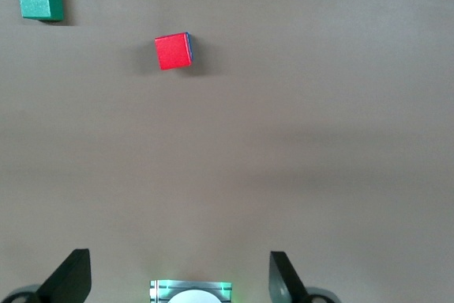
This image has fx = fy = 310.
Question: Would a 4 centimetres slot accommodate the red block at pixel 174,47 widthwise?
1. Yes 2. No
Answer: 2

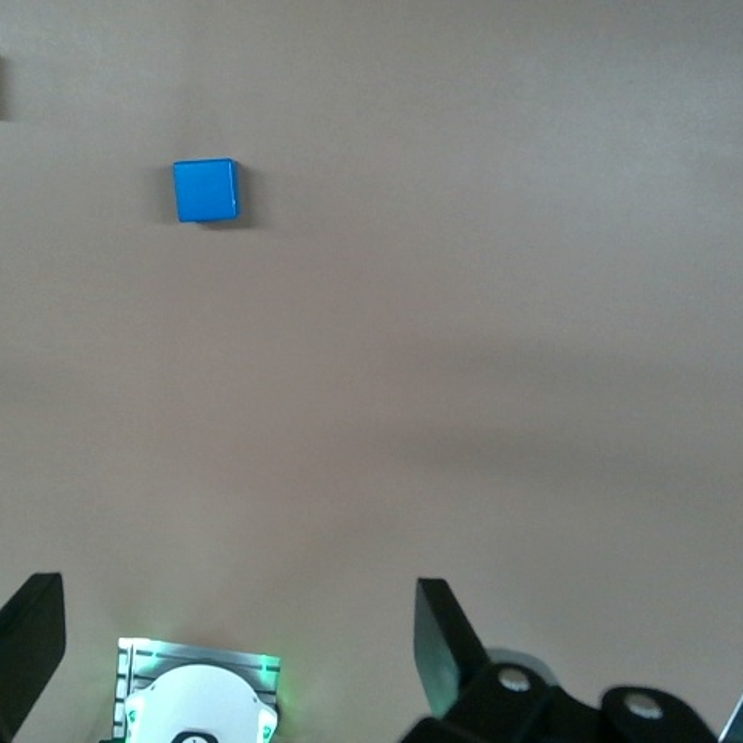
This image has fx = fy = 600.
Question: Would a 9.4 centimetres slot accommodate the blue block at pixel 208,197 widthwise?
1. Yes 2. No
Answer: 1

